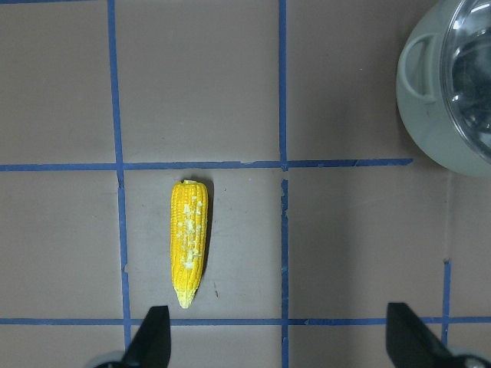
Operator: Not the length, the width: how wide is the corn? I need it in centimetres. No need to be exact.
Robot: Just about 5 cm.
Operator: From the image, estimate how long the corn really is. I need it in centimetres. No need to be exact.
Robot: It's about 18 cm long.
